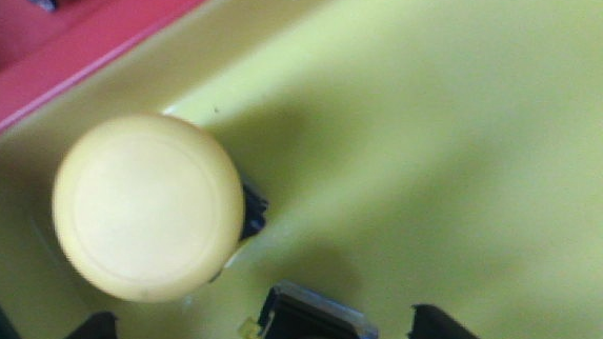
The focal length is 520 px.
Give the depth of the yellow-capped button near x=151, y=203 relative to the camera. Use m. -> 0.105 meters.
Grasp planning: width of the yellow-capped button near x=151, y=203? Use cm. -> 3.9 centimeters.
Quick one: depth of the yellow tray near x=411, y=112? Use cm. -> 17.9 centimeters.
